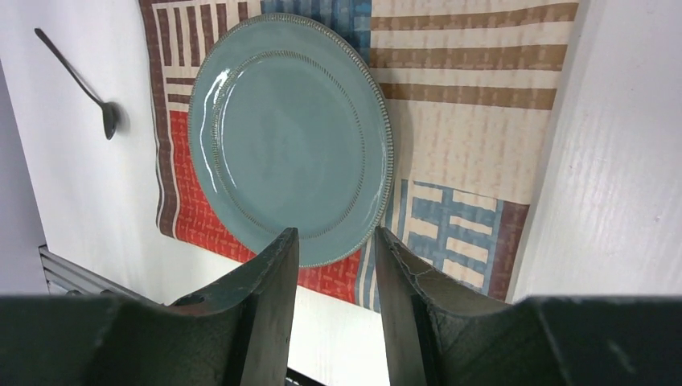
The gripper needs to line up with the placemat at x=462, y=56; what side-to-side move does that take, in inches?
Right by 3.3 in
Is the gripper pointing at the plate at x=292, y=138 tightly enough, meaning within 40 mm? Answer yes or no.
No
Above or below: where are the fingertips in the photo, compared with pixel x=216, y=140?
Below
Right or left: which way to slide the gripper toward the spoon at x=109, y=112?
Left
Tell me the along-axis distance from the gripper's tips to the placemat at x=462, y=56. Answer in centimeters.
13.9 cm
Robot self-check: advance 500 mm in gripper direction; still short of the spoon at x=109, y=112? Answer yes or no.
No
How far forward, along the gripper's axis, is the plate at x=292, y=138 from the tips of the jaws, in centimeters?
15.2 cm
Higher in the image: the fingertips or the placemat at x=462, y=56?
The placemat at x=462, y=56
